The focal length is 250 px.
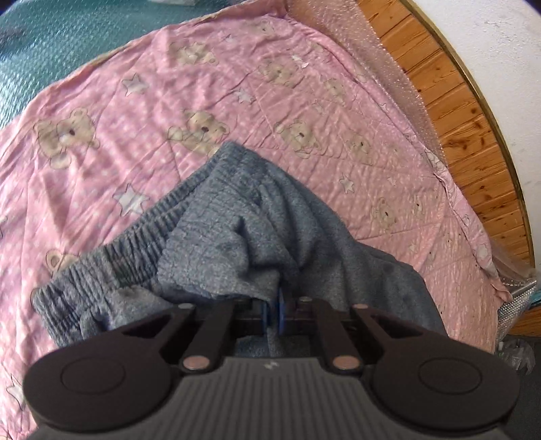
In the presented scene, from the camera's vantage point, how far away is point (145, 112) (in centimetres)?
19.8

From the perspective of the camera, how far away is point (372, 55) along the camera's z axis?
34.3 centimetres

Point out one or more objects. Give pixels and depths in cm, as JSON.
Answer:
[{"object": "elastic waistband", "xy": [112, 267], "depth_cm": 13.7}, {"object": "wooden panelled wall", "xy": [467, 118], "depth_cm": 40.8}, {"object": "pink quilt", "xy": [203, 102], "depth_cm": 23.7}]

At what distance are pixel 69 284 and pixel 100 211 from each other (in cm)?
6.3

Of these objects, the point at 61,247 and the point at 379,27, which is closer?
the point at 61,247

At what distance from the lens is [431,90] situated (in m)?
0.40

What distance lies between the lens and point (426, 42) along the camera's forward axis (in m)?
0.32

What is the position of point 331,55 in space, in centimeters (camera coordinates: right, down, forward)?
(12.1, -35.3, 41.2)

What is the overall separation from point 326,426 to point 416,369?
3.0 centimetres

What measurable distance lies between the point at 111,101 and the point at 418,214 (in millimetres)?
500

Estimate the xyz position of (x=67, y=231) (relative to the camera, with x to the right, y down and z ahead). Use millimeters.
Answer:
(-149, 1, 140)

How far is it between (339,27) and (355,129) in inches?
7.44

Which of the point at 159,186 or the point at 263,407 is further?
the point at 159,186

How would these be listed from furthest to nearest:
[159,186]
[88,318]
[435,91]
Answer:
[435,91] → [159,186] → [88,318]

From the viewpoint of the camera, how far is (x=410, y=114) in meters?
0.44

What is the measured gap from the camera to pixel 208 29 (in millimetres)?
275

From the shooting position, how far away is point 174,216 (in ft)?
0.55

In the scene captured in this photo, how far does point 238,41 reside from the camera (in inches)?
11.75
